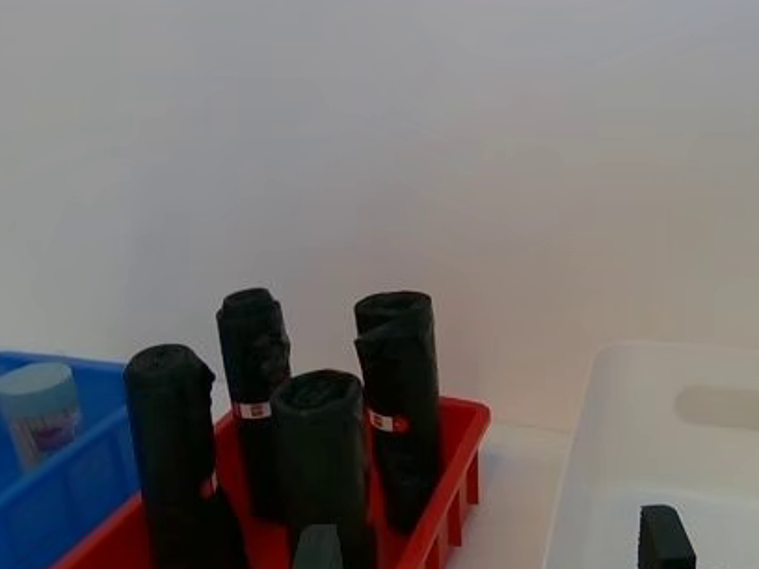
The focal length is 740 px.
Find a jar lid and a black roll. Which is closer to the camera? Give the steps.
Jar lid: at (36, 391), depth ≈ 51.1 cm
Black roll: at (198, 545), depth ≈ 39.6 cm
Compare the depths: 39.6 < 51.1
Closer to the camera: black roll
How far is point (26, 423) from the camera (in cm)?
51.5
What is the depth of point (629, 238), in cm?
53.8
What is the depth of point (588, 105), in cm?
50.9
